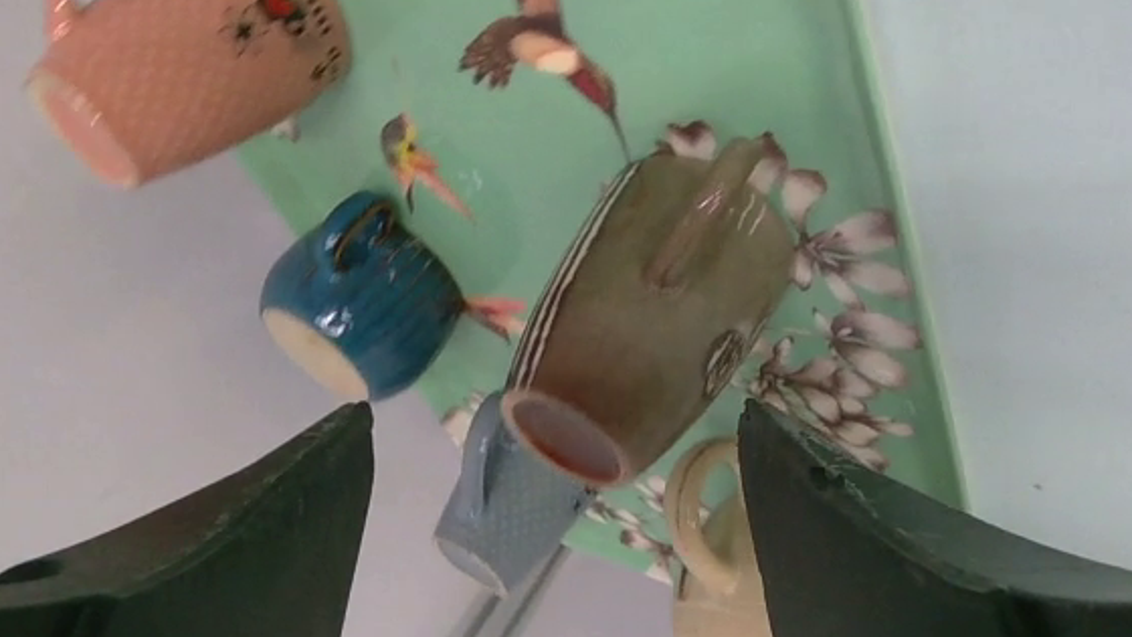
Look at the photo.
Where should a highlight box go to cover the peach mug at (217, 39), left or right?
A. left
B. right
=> A
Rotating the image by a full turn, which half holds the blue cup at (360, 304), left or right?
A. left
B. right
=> A
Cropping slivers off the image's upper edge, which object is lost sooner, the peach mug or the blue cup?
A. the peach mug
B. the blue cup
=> A
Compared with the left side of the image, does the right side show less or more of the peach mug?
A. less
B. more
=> A
